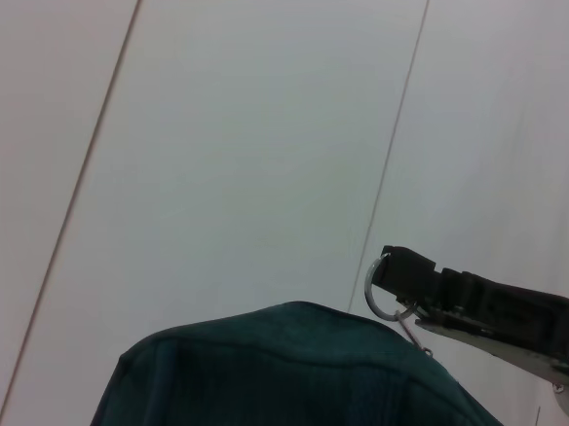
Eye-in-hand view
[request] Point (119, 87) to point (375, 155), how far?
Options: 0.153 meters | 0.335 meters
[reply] 0.335 meters
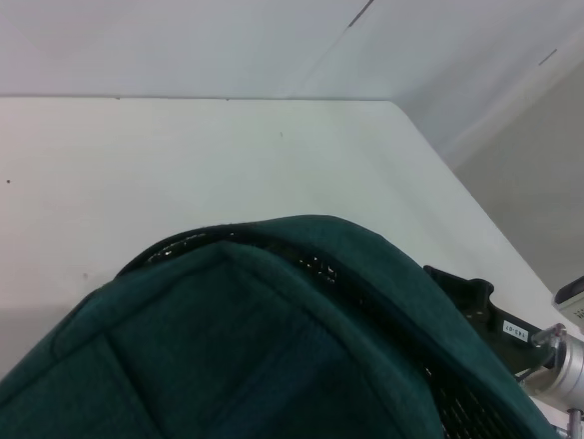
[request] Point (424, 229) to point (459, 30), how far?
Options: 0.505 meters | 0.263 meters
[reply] 0.263 meters
